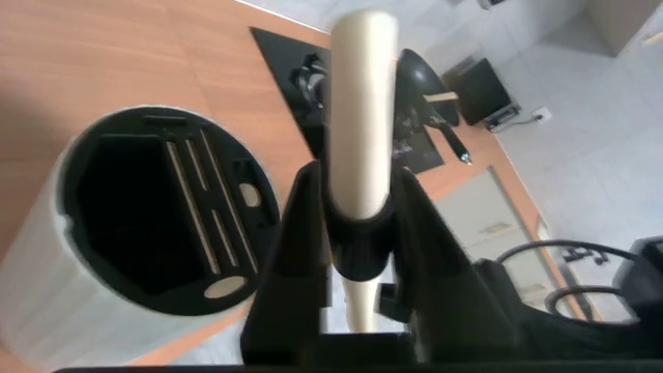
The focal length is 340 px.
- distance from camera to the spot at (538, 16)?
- 1.42 meters.
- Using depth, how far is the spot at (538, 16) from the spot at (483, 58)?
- 0.28 meters.
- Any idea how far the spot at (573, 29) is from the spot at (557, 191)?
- 0.81 meters.
